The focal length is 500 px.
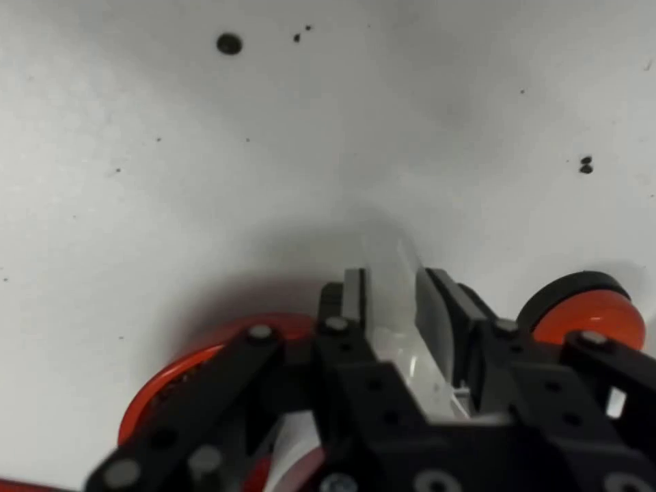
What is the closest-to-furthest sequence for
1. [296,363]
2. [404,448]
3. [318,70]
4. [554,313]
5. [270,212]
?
[404,448] → [296,363] → [318,70] → [270,212] → [554,313]

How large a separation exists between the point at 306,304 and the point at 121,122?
0.475 ft

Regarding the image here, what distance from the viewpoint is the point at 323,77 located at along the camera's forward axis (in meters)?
0.228

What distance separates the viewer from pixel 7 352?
0.275m

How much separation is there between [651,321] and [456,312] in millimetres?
304

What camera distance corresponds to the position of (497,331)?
12.8 centimetres

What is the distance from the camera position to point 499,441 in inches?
3.68

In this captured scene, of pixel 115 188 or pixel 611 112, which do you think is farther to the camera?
pixel 611 112

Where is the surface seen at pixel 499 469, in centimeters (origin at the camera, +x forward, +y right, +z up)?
(8.7, 2.9, -3.8)

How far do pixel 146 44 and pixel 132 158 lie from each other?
0.052 m

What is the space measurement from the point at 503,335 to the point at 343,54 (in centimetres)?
14.9

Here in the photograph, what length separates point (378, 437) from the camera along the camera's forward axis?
0.084m

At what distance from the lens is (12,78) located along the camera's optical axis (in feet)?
0.656

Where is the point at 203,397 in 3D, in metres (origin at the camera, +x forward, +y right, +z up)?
(0.096, -0.024, -0.029)

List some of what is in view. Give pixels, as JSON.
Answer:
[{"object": "bowl", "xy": [139, 410]}, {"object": "clear cup", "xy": [393, 301]}]

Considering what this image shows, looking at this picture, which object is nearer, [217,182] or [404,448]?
[404,448]

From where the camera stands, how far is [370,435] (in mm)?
85

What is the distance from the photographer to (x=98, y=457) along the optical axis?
344mm
